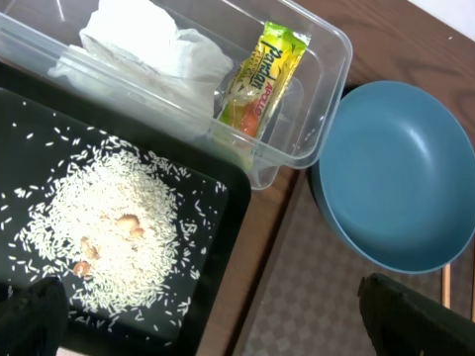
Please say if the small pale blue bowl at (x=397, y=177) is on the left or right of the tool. right
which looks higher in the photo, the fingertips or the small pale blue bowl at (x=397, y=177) the small pale blue bowl at (x=397, y=177)
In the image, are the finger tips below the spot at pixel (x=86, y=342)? no
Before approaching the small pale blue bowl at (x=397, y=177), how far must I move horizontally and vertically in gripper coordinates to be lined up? right 8.7 inches, down 3.7 inches
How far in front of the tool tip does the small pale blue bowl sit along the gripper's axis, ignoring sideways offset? about 10.7 inches
